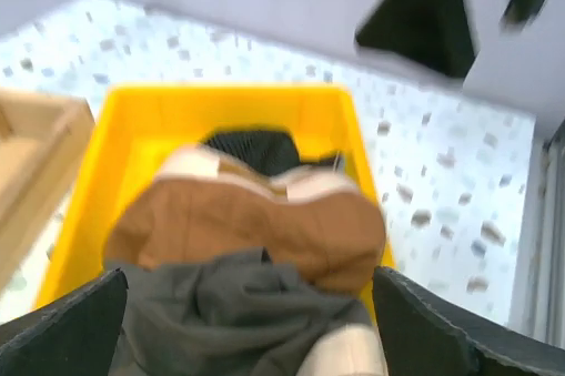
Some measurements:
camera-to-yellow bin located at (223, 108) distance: 45.5 centimeters
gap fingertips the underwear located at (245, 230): 13.1 centimeters
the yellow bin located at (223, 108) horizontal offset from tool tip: 4.3 centimeters to the left
